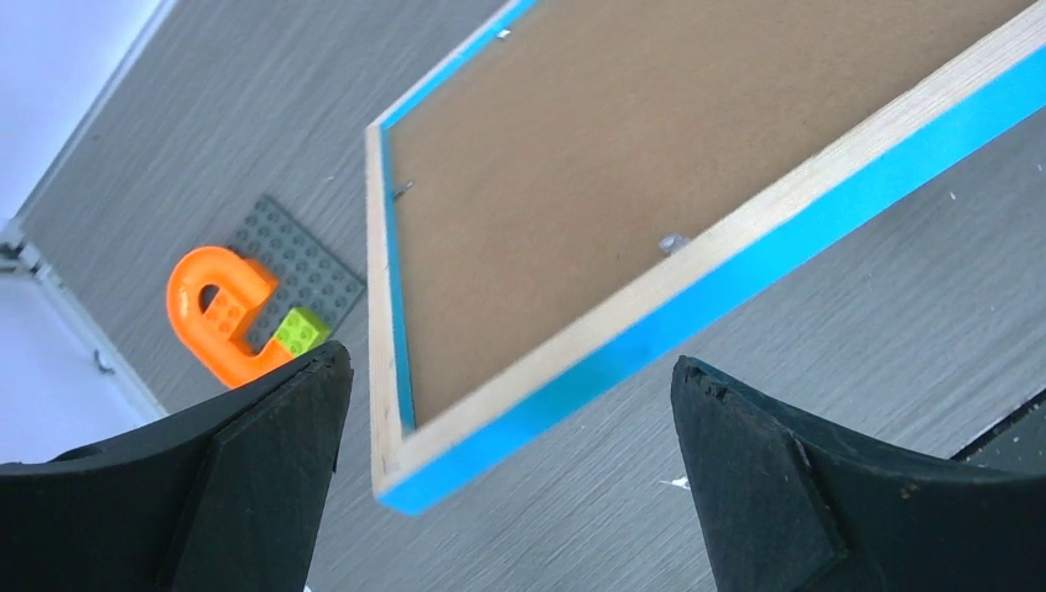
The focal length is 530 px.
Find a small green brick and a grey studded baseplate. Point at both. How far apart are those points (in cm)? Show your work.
Small green brick: at (302, 332), depth ≈ 43.5 cm
Grey studded baseplate: at (321, 286), depth ≈ 45.3 cm
Difference across the image ≈ 3.9 cm
Depth difference = 45.3 − 43.5 = 1.8 cm
Total distance = √(difference across the image² + depth difference²) = √(3.9² + 1.8²) = 4.3 cm
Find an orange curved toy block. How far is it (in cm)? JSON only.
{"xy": [212, 329], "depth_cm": 45.6}
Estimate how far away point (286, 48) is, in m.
0.457
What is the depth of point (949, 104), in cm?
13.3
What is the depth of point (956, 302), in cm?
35.3
